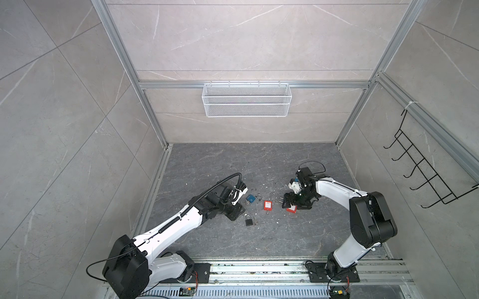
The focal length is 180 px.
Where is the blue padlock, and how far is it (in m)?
(251, 198), 0.971 m
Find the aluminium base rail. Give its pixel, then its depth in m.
(279, 278), 0.745 m
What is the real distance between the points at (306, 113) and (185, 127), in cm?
76.2
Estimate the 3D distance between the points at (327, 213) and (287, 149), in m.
0.464
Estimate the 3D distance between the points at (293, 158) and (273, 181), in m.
0.222
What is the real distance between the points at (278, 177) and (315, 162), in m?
0.274
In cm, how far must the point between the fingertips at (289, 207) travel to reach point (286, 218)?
5.7
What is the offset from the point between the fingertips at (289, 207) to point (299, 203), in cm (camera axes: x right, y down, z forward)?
2.1, -4.2, -9.3
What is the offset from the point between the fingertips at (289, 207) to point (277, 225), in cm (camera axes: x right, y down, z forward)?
-6.5, 7.7, -3.3
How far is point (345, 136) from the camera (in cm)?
120.3
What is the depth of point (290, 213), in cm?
91.8
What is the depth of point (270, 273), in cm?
76.4
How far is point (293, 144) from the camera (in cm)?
122.9
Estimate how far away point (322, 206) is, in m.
0.951
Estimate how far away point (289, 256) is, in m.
0.799
